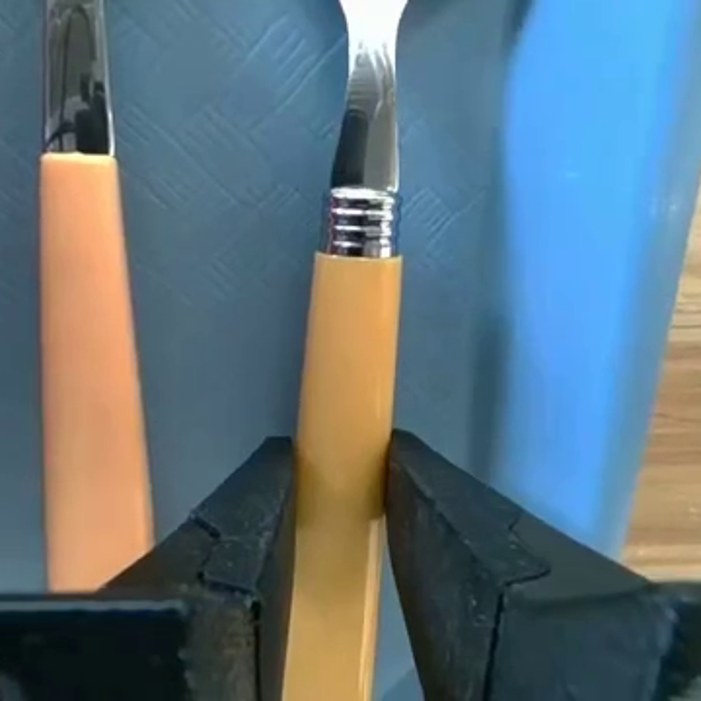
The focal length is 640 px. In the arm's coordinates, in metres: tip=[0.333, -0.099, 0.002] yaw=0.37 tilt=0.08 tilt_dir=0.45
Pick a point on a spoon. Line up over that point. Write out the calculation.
Spoon: at (343, 370)
Going straight down, the gripper lands at: (345, 460)
Gap right in the image ≈ -0.002 m
Gap up in the image ≈ 0.019 m
Image right, in the arm's axes = (cos(yaw), sin(yaw)) = (cos(0.37), sin(0.37)) = (0.932, 0.362)
Image up, in the arm's axes = (-sin(yaw), cos(yaw)) = (-0.362, 0.932)
Move = gap right × image right + gap up × image up = -0.002 × (0.932, 0.362) + 0.019 × (-0.362, 0.932) = (-0.009, 0.017) m
Target = tip + move = (0.333, -0.099) + (-0.009, 0.017) = (0.324, -0.082) m
Length of the move = √((-0.009)² + 0.017²) = 0.019 m
Lined up before moving (within 0.02 m)? 0.019 < 0.02, so yes
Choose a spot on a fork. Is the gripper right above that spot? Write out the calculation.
Fork: at (94, 333)
Going straight down, the gripper lands at: (345, 460)
Gap right in the image ≈ -0.040 m
Gap up in the image ≈ 0.024 m
Image right, in the arm's axes = (cos(yaw), sin(yaw)) = (cos(0.37), sin(0.37)) = (0.932, 0.362)
Image up, in the arm's axes = (-sin(yaw), cos(yaw)) = (-0.362, 0.932)
Move = gap right × image right + gap up × image up = -0.040 × (0.932, 0.362) + 0.024 × (-0.362, 0.932) = (-0.046, 0.008) m
Target = tip + move = (0.333, -0.099) + (-0.046, 0.008) = (0.287, -0.091) m
Length of the move = √((-0.046)² + 0.008²) = 0.047 m
Lined up (within 0.02 m)? 0.047 ≥ 0.02, so no
